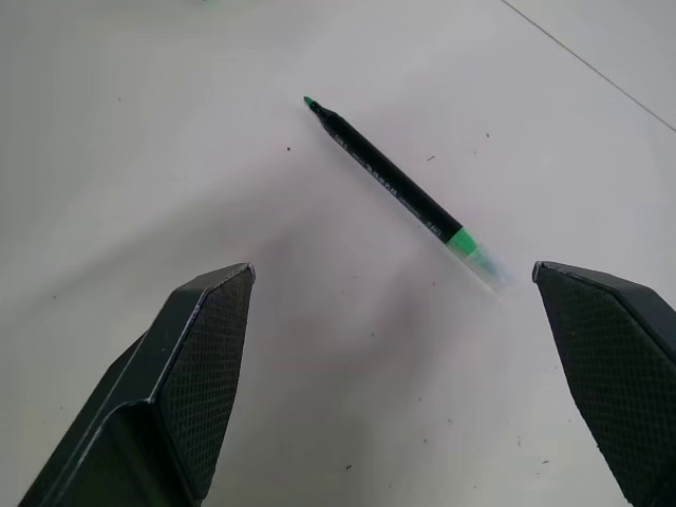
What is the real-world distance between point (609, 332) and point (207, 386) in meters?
0.072

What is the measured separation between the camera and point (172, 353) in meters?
0.062

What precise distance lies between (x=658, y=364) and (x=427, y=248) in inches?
6.02

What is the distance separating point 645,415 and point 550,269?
38 millimetres

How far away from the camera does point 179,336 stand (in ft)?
0.213

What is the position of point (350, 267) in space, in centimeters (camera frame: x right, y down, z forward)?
(0.8, 0.7, 19.7)

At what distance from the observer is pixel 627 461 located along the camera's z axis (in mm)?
69

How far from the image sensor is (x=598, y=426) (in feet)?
0.253

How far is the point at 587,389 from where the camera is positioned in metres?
0.081

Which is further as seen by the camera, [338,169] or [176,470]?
[338,169]

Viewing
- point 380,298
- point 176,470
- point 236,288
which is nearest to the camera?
point 176,470

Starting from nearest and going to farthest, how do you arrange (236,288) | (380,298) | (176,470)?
(176,470) < (236,288) < (380,298)

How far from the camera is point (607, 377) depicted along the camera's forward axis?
74 mm

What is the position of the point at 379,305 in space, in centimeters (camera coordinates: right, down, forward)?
(2.2, 2.4, 19.1)

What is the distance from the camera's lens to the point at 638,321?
2.65 inches

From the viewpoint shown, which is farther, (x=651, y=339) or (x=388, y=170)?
(x=388, y=170)

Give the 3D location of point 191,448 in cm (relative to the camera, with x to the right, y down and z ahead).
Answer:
(-2.2, 3.1, 6.5)

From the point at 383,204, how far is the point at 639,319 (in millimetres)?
159

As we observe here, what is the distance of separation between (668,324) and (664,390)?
11mm

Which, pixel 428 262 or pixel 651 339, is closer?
pixel 651 339

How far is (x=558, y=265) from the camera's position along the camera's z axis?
0.096 m

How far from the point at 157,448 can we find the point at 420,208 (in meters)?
0.170

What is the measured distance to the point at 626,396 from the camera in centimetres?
6.9
